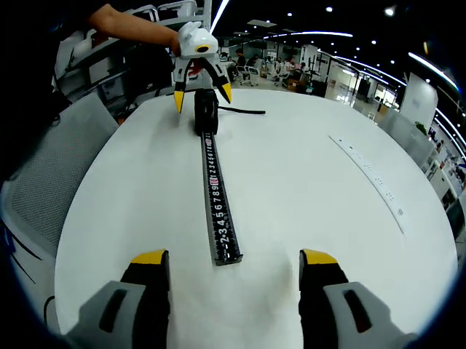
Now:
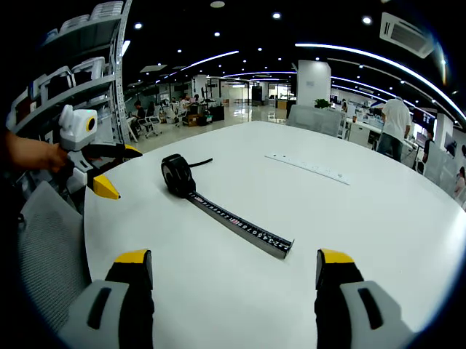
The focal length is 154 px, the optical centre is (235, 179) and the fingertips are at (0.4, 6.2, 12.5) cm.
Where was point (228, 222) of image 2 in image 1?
[207, 179]
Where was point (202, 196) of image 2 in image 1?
[214, 140]
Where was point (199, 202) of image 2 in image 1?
[205, 145]
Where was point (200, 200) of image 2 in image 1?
[209, 143]
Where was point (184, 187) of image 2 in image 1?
[203, 124]
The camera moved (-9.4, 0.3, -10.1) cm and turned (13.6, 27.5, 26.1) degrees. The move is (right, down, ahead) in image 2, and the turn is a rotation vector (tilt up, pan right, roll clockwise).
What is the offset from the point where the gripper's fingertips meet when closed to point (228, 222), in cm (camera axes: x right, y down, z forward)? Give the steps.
In image 1: (207, 179)
Lens distortion: small
Corrected for the turn = (207, 179) rotated by (-13.6, -27.5, -26.1) degrees = (129, 257)
Parallax in x = 129 - 228 = -99 px
Pixels from centre = 129 - 235 = -106 px
Depth = (focal length · move right - pixels from centre · move ahead) / parallax = (154 · (-9.4) - (-106) · (-10.1)) / (-99) = (-1447.6 - 1070.6) / (-99) = -2518.2 / (-99) = 25.4 cm
Right of the camera = (x - centre x) · depth / focal length = (228 - 235) · 25.4 / 154 = -1.2 cm
Down from the camera = (y - centre y) · depth / focal length = (222 - 179) · 25.4 / 154 = 7.1 cm
Offset = (right, down, depth) - fingertips = (-1.2, 7.1, 25.4) - (0.4, 6.2, 12.5) = (-1.6, 0.9, 12.9) cm
Between the fingers? no
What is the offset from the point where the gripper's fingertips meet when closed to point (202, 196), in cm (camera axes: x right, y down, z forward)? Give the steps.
In image 1: (214, 140)
Lens distortion: small
Corrected for the turn = (214, 140) rotated by (-13.6, -27.5, -26.1) degrees = (120, 207)
Parallax in x = 120 - 202 = -82 px
Pixels from centre = 120 - 235 = -115 px
Depth = (focal length · move right - pixels from centre · move ahead) / parallax = (154 · (-9.4) - (-115) · (-10.1)) / (-82) = (-1447.6 - 1161.5) / (-82) = -2609.1 / (-82) = 31.8 cm
Right of the camera = (x - centre x) · depth / focal length = (202 - 235) · 31.8 / 154 = -6.8 cm
Down from the camera = (y - centre y) · depth / focal length = (196 - 179) · 31.8 / 154 = 3.5 cm
Offset = (right, down, depth) - fingertips = (-6.8, 3.5, 31.8) - (0.4, 6.2, 12.5) = (-7.2, -2.7, 19.3) cm
Between the fingers? no
